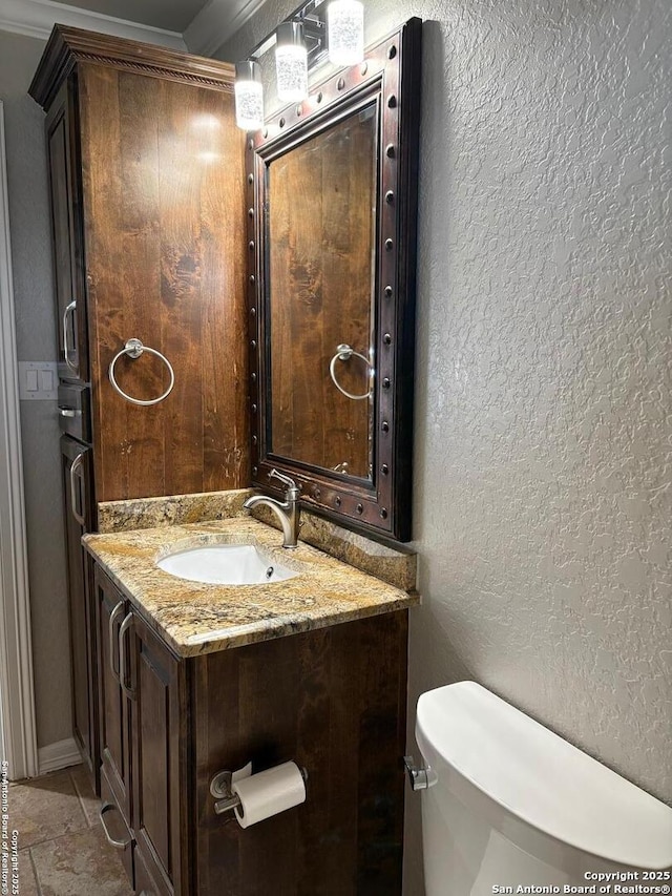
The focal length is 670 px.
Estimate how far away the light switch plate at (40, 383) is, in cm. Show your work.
Edge pixels: (37, 361), (37, 400)
Actual size ≈ 12.6 cm
Size in the image = 400 − 361 = 39 px
Depth = focal length × actual size ÷ size in the image = 670 × 12.6 ÷ 39 = 216.5 cm
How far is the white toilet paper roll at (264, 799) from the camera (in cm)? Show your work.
Edge pixels: (234, 808), (305, 778)
Actual size ≈ 13.7 cm
Size in the image = √((305 − 234)² + (808 − 778)²) = 77 px
Depth = focal length × actual size ÷ size in the image = 670 × 13.7 ÷ 77 = 119.2 cm
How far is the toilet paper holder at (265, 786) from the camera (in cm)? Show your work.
Edge pixels: (209, 790), (305, 786)
Actual size ≈ 17.4 cm
Size in the image = √((305 − 209)² + (790 − 786)²) = 96 px
Depth = focal length × actual size ÷ size in the image = 670 × 17.4 ÷ 96 = 121.4 cm
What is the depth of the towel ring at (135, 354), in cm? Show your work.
Edge pixels: (113, 356), (170, 394)
Actual size ≈ 18.6 cm
Size in the image = √((170 − 113)² + (394 − 356)²) = 69 px
Depth = focal length × actual size ÷ size in the image = 670 × 18.6 ÷ 69 = 180.6 cm
